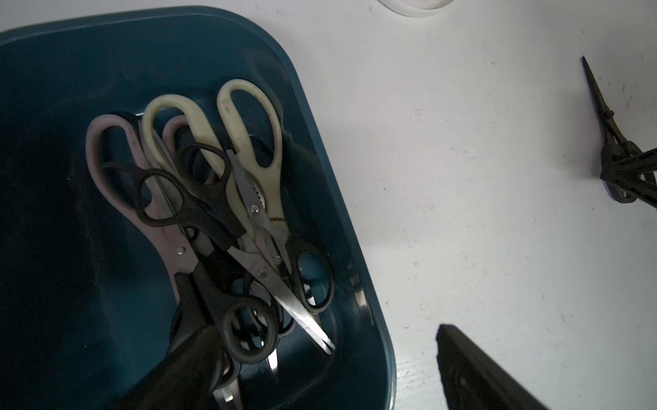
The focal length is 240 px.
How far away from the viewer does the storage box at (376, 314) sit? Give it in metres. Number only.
0.130
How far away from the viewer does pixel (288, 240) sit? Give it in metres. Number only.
0.163
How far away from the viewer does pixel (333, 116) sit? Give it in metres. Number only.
0.213
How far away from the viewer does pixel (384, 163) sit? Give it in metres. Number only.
0.218
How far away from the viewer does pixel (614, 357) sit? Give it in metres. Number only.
0.248
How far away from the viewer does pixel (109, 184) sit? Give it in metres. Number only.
0.159
